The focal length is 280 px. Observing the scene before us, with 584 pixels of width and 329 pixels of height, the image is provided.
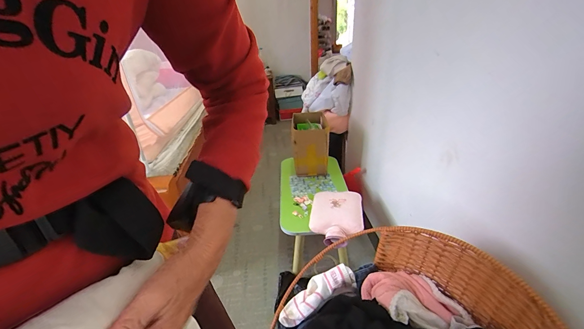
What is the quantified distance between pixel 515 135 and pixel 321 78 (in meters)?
1.174

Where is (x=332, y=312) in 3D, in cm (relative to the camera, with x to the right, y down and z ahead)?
(7.4, 26.9, 50.4)

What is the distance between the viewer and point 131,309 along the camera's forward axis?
21.6cm

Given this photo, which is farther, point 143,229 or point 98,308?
point 143,229

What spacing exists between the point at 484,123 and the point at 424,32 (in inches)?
11.33

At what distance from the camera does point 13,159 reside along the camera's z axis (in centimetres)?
14.6

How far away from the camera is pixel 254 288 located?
1.119 m

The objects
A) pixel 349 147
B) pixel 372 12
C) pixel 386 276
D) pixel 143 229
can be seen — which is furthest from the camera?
pixel 349 147

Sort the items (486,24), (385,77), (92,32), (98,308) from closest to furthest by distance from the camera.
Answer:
(92,32), (98,308), (486,24), (385,77)

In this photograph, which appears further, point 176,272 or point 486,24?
point 486,24

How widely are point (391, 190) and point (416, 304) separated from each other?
54.0 cm

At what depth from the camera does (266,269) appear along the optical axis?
3.920 feet

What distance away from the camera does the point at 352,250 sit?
4.108ft

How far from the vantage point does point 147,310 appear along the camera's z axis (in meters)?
0.219

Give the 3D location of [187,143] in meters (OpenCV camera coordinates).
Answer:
(-0.505, -0.103, 1.335)

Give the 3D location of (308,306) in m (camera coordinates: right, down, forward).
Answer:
(0.035, 0.305, 0.596)

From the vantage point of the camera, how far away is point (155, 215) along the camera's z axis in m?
0.258

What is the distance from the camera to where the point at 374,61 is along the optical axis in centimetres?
104.9

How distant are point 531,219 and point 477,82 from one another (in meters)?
0.257

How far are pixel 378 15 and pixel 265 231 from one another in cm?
105.7

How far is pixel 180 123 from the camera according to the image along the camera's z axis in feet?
4.466

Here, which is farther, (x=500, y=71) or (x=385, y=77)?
(x=385, y=77)

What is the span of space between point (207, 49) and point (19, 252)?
213 mm
